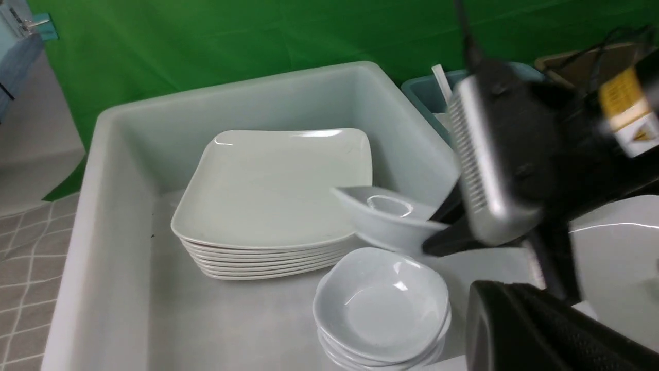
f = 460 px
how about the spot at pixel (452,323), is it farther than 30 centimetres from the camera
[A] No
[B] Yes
B
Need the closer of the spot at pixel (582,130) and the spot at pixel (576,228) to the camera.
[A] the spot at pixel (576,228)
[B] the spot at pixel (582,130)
B
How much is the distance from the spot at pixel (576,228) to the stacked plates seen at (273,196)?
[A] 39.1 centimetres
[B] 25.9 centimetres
A
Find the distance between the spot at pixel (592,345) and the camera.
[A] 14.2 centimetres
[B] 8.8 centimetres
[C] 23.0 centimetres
B
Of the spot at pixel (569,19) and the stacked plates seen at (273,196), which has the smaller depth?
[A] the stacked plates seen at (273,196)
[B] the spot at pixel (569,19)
A
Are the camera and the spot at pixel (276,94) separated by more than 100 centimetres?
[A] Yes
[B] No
B
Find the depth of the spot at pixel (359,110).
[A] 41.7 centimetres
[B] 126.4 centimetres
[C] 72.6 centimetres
C
